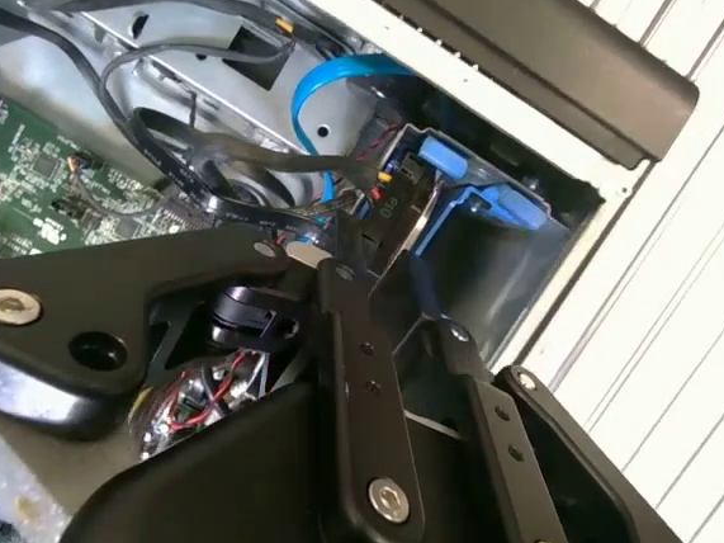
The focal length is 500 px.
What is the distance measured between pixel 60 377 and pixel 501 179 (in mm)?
148

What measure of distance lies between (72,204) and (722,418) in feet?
1.486

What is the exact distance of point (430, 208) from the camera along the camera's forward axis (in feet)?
0.586

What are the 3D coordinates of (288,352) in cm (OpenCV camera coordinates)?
(-1.6, 1.8, 11.1)

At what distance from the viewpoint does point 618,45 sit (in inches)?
6.28

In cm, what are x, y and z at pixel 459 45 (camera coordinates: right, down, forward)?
(2.9, -6.8, 15.2)

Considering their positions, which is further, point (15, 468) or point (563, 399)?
point (563, 399)

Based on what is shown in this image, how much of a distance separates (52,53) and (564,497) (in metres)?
0.343

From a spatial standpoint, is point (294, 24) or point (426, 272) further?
point (294, 24)

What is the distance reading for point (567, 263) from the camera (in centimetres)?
16.5

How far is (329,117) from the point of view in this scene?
0.723ft

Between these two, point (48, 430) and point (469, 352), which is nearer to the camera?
point (48, 430)

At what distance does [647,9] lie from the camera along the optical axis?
309 millimetres

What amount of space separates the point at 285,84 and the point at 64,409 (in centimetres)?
18.4

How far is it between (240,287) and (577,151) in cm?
11.5

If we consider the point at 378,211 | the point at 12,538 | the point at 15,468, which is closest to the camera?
the point at 15,468

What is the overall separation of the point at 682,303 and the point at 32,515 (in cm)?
38.2

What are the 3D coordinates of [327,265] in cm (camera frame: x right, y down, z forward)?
(-0.8, -0.1, 12.4)

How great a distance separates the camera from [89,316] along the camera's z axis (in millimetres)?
71

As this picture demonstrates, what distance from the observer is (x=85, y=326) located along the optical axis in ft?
0.227

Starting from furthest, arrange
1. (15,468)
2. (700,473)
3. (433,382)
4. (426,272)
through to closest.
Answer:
(700,473) → (426,272) → (433,382) → (15,468)

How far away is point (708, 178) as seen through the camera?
13.00 inches

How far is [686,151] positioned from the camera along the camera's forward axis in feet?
1.075
